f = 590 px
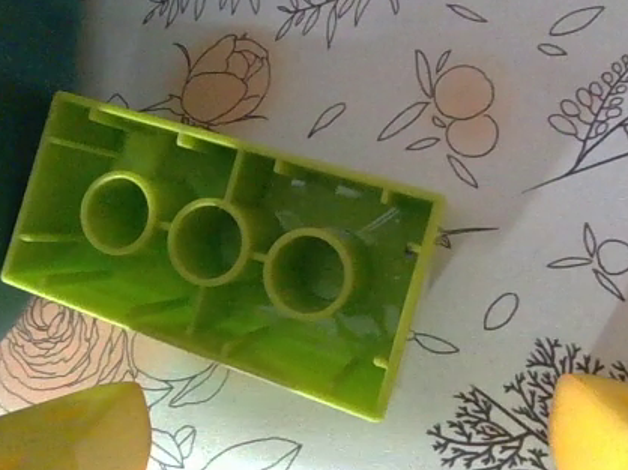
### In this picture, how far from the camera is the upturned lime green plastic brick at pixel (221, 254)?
109 mm

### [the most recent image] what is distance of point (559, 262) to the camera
95 mm

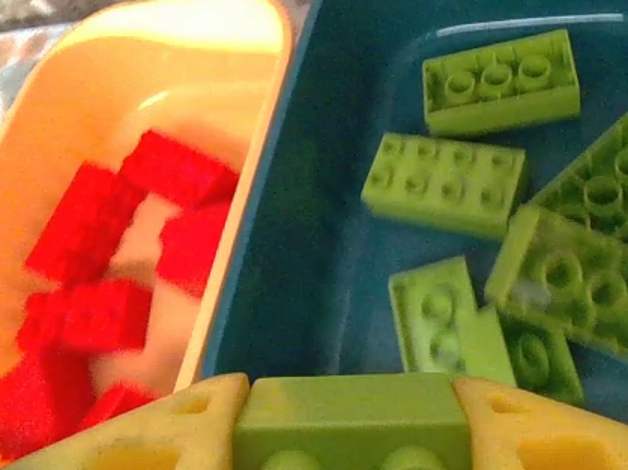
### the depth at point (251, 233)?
211 mm

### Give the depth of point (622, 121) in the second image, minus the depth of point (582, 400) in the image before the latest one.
127 mm

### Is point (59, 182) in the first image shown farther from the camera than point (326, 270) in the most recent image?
Nope

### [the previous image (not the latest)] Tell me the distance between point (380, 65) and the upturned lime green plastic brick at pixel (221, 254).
45 mm

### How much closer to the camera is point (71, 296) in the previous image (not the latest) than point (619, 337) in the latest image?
86 mm

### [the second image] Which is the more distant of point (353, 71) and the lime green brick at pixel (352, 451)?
Point (353, 71)

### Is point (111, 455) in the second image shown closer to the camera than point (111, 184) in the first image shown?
Yep

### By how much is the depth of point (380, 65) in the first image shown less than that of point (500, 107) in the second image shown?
137 mm

